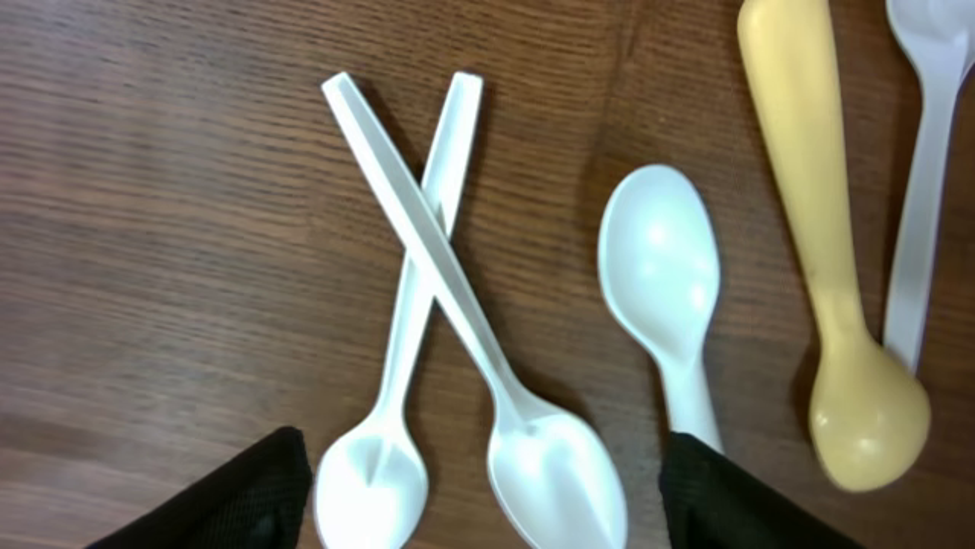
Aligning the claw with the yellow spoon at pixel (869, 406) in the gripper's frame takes 11.6 cm right and 2.6 cm down.
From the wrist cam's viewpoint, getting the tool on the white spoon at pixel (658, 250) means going up.
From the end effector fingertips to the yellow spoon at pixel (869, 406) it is 12.8 cm.
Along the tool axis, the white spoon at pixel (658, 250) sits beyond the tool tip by 5.6 cm.
